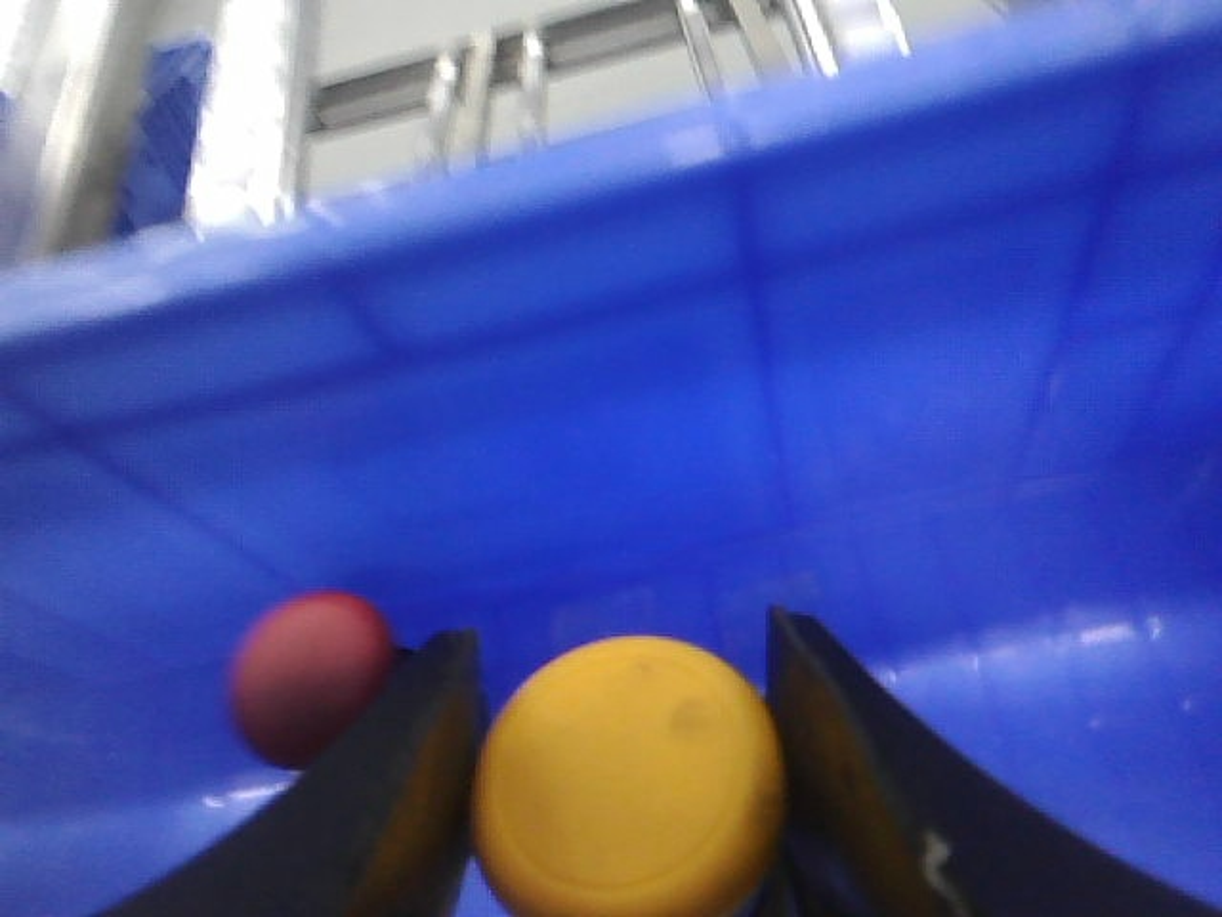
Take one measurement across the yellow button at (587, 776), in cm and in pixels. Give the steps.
Physical size ≈ 3.1 cm
Edges: (478, 776), (783, 776)
Size in the image = 783 − 478 = 305 px
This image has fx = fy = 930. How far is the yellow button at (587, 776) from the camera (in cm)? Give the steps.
Distance = focal length × physical size ÷ size in the image = 930 × 3.1 ÷ 305 = 9.5 cm
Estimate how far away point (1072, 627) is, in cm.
26.4
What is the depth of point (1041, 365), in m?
0.218
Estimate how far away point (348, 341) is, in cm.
17.8
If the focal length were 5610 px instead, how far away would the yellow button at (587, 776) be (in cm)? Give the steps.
Distance = focal length × physical size ÷ size in the image = 5610 × 3.1 ÷ 305 = 57.0 cm
